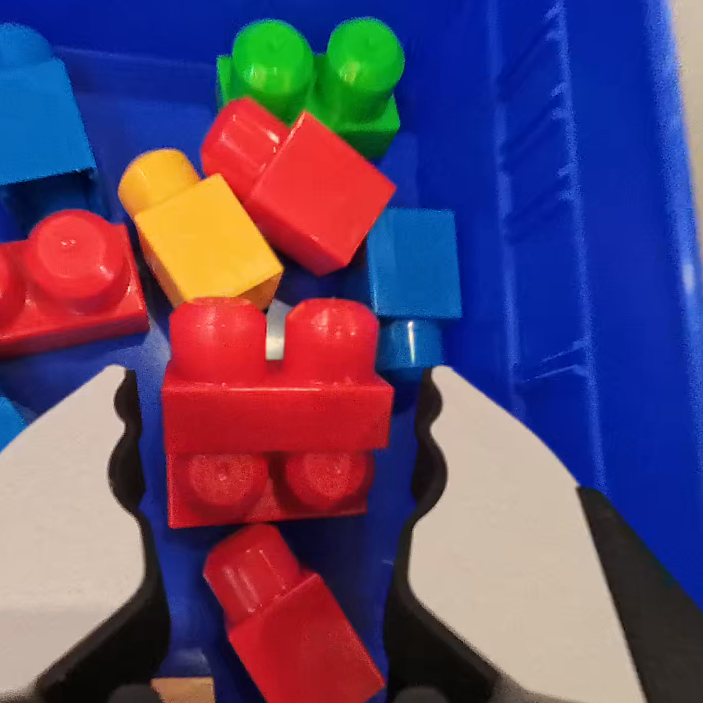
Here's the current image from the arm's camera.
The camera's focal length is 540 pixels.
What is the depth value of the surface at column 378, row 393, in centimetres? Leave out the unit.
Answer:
14.4
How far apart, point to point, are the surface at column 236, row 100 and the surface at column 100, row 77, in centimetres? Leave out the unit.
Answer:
6.6
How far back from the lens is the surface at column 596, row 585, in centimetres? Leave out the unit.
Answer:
7.5
